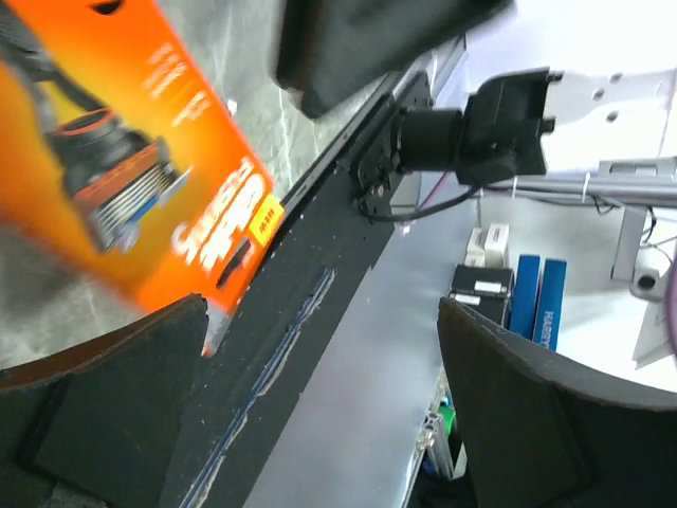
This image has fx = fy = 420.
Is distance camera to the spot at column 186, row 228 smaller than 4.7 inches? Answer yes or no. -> No
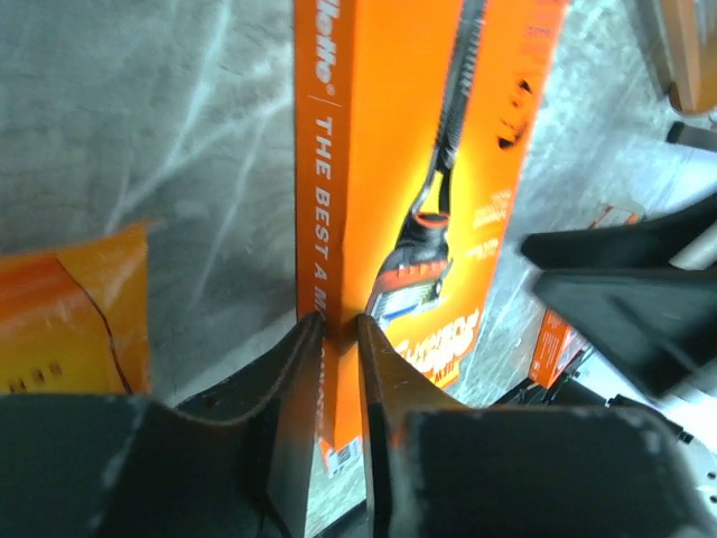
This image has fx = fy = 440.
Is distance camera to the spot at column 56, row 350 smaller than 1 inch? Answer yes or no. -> No
